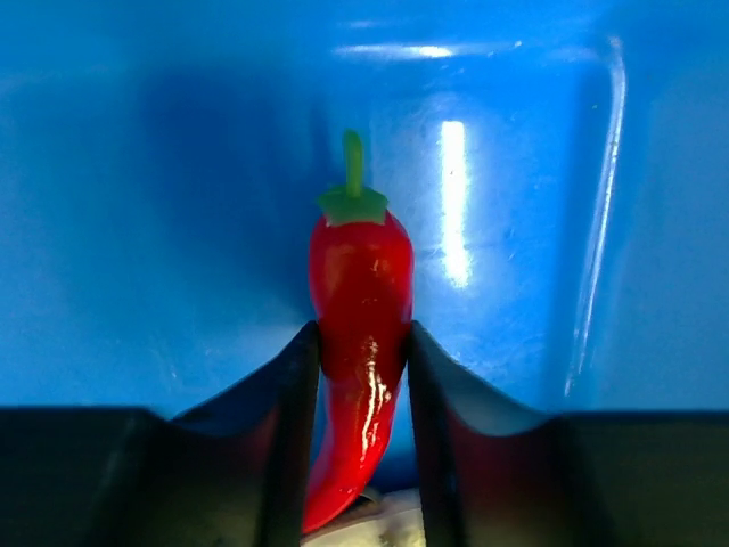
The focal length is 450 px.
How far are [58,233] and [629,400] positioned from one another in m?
0.205

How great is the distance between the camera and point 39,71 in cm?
10.7

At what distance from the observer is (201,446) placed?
43mm

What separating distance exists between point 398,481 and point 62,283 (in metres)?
0.147

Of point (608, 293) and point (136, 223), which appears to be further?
point (608, 293)

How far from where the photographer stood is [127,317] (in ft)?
0.462

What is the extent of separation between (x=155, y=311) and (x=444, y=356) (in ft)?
0.305

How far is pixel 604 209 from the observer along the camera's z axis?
15.3 centimetres

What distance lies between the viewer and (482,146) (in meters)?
0.137

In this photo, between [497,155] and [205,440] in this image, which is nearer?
[205,440]

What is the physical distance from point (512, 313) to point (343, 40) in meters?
0.111

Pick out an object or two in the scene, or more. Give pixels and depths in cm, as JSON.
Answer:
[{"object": "red chili", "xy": [360, 274], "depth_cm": 11.3}]

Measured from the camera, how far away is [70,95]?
111 millimetres

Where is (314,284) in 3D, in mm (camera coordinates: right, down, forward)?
(-13, 4, 120)

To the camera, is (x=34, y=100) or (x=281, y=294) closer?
(x=34, y=100)

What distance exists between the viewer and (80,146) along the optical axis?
116 millimetres

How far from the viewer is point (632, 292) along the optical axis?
158mm

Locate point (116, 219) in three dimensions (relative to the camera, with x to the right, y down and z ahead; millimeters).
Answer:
(-70, -14, 126)
